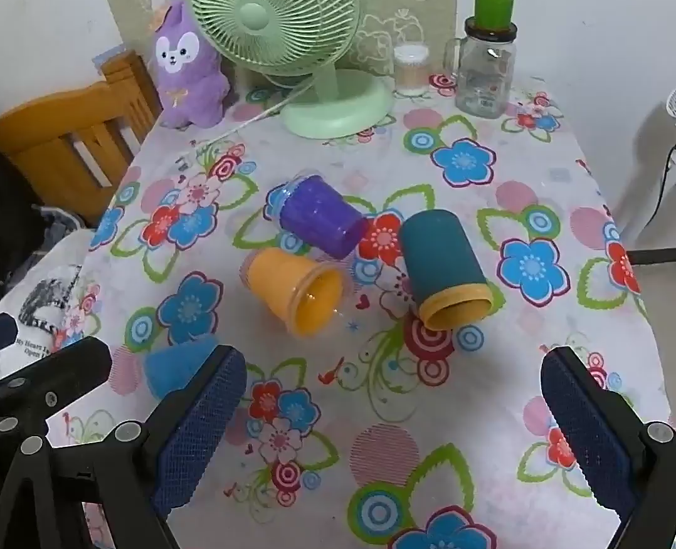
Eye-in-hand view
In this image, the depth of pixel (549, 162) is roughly 44.0 centimetres.
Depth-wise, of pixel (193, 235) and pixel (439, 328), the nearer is pixel (439, 328).
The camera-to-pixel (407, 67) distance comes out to 51.3 centimetres.
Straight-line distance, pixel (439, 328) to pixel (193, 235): 31.9 centimetres.
